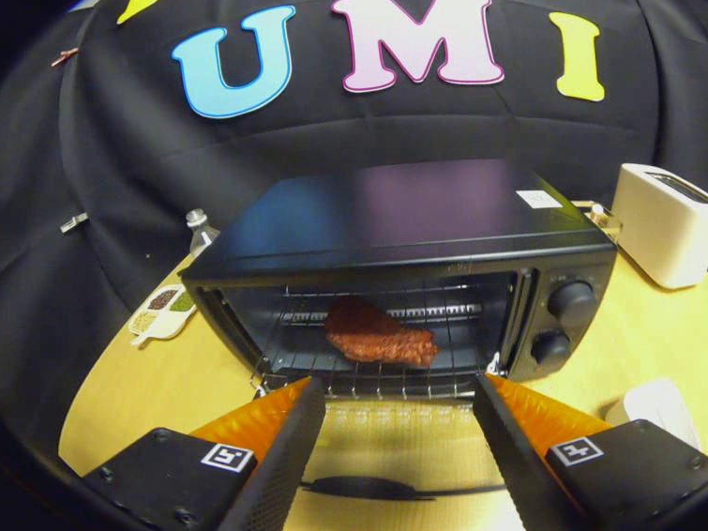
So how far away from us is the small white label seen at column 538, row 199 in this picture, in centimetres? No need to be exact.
Approximately 22 centimetres.
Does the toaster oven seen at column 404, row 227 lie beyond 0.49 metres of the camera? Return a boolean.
False
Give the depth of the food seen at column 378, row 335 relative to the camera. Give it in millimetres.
It's roughly 247 millimetres from the lens.
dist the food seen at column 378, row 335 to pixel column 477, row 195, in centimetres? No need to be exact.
About 16 centimetres, straight-line.
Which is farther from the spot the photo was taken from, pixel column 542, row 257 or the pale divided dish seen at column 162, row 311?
Probably the pale divided dish seen at column 162, row 311.
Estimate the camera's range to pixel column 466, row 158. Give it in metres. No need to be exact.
Roughly 0.63 metres from the viewpoint.
